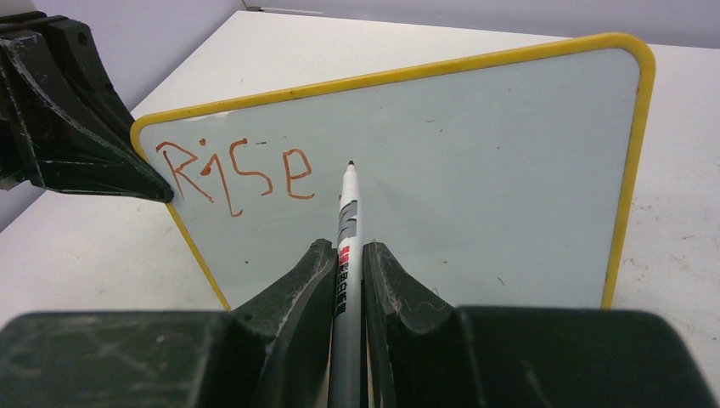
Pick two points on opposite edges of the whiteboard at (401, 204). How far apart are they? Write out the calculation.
Physical size ≈ 29.9 cm
Opposite edges: (187, 241), (637, 165)
Apparent size = √((637 − 187)² + (241 − 165)²) = 456 px
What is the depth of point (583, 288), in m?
0.237
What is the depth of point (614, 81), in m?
0.172
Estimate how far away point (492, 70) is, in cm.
18.2
